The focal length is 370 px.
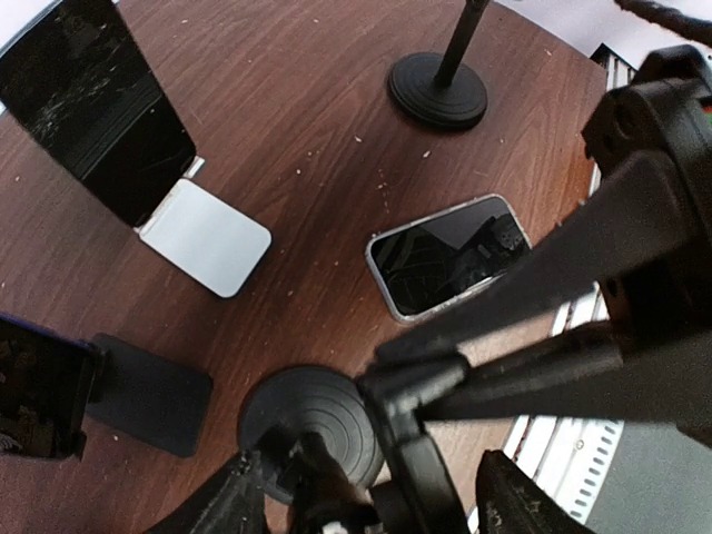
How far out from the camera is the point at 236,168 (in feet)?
1.041

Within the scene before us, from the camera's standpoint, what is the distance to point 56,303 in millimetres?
260

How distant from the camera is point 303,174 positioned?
1.065ft

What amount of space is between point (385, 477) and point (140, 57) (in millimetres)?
324

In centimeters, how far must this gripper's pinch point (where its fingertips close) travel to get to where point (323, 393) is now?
18.2

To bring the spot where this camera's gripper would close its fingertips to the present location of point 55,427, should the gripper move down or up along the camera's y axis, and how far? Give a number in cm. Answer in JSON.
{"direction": "down", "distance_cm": 2.8}

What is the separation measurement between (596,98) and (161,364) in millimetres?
616

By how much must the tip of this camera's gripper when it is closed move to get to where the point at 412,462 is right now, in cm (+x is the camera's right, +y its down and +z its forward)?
(0.9, -1.3, -1.9)

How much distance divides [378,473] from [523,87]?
45.8cm

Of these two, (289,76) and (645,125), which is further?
(289,76)

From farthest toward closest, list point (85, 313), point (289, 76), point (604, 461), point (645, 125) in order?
point (289, 76)
point (604, 461)
point (85, 313)
point (645, 125)

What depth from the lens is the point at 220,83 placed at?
1.123 ft

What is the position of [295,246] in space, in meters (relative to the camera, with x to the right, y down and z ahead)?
(-0.058, -0.026, 0.306)

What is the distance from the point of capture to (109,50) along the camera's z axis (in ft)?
0.427

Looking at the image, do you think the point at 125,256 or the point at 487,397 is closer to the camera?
the point at 487,397

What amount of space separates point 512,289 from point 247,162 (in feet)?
1.000

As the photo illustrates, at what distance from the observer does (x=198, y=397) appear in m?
0.257

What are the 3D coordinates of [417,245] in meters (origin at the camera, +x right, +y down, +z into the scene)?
(0.044, -0.028, 0.312)

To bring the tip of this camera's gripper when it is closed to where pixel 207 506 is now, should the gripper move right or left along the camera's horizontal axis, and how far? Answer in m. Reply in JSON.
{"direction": "left", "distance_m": 0.033}

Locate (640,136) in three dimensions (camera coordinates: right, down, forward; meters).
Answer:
(0.059, -0.030, 0.062)

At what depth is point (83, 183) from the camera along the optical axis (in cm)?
15.8

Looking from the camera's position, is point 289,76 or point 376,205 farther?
point 289,76

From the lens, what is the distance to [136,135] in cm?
17.6

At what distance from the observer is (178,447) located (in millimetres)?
244

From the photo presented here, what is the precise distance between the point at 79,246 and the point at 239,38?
29.3cm

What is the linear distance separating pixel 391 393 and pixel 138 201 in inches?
8.19

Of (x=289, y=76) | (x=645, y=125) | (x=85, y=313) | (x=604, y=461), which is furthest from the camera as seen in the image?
(x=289, y=76)
